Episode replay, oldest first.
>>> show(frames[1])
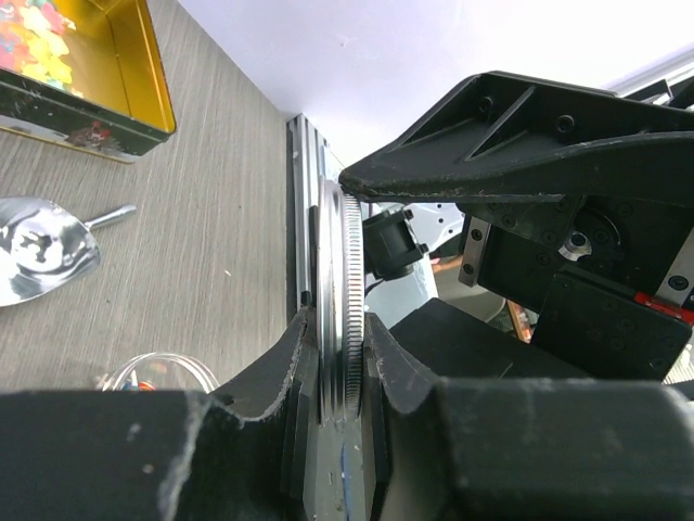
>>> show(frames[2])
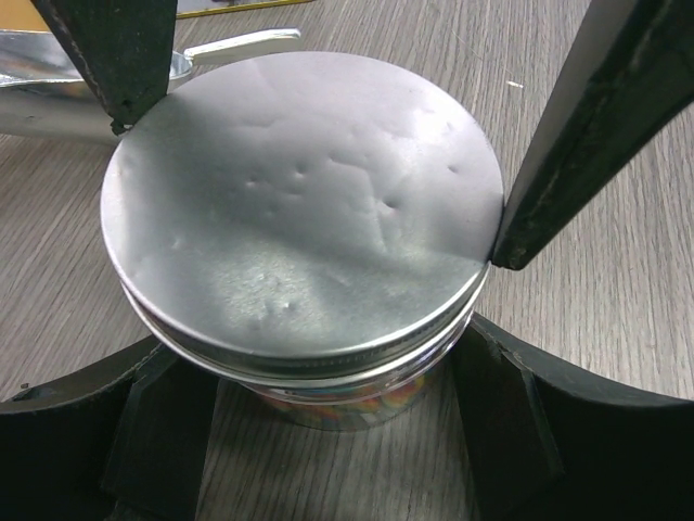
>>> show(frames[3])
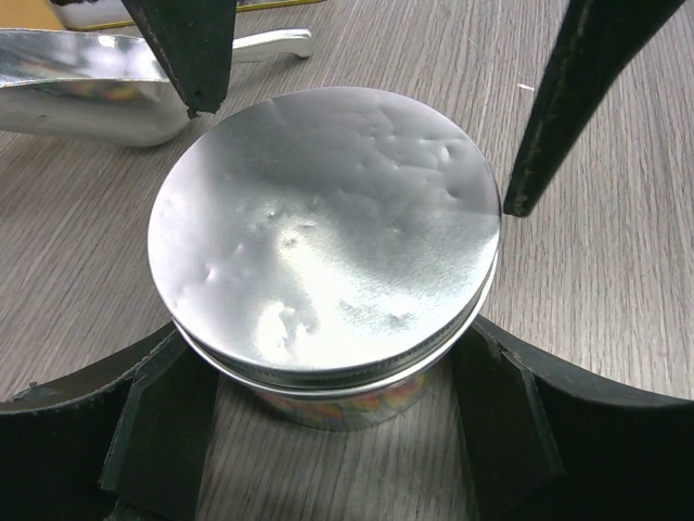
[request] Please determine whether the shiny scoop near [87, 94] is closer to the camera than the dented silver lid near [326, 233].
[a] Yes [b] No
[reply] b
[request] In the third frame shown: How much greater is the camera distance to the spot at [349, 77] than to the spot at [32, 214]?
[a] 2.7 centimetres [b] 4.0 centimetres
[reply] b
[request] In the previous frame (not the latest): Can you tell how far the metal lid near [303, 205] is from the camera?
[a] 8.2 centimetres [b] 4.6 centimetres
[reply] a
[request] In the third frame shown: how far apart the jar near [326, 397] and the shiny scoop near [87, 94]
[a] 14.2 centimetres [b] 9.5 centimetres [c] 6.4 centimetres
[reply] a
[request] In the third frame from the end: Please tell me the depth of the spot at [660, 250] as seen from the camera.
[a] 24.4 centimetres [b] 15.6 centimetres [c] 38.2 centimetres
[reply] b
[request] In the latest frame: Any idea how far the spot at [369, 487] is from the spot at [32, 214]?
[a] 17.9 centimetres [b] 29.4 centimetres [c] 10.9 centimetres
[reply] a
